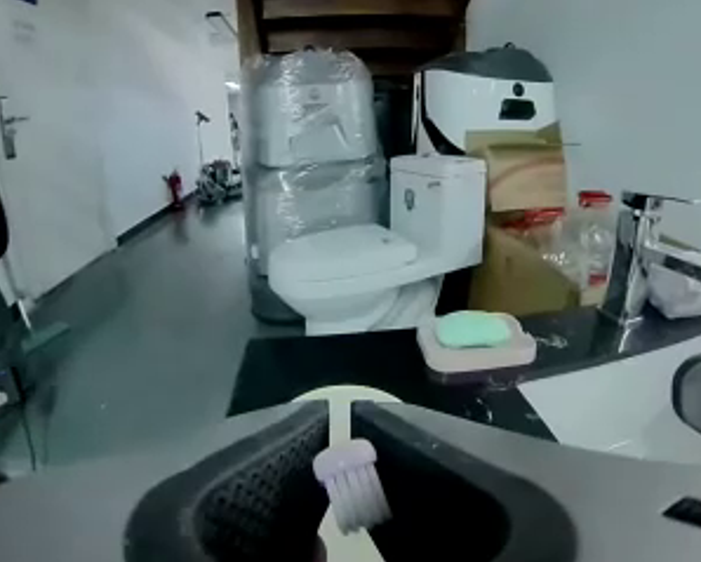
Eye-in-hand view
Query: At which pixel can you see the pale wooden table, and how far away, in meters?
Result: I can't tell, because I don't see any pale wooden table.
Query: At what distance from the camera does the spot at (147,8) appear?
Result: I'd estimate 2.44m.
